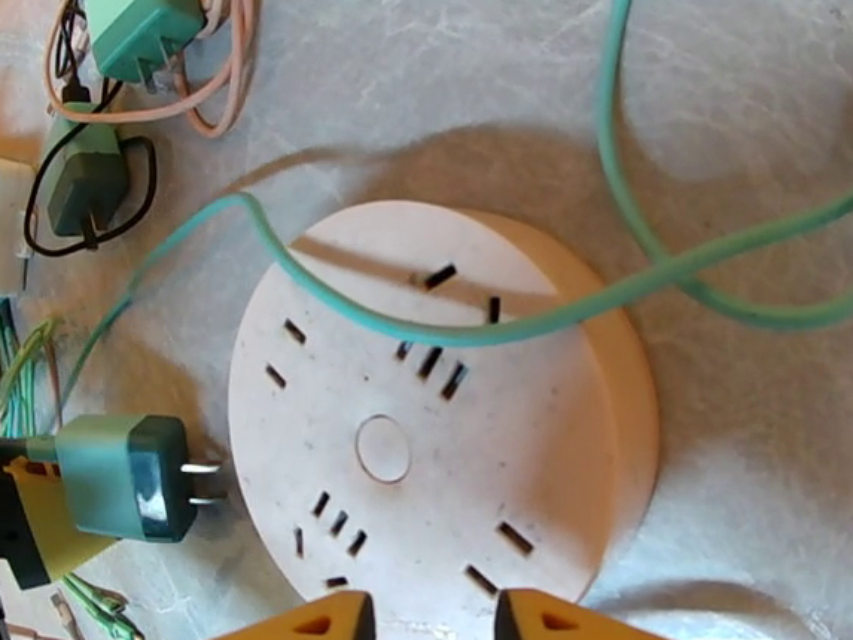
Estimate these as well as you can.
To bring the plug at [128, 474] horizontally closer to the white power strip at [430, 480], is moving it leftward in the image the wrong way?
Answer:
yes
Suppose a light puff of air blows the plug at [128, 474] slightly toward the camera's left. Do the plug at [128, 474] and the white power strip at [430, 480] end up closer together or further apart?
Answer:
further apart
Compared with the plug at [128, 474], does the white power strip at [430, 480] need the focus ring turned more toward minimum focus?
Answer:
yes
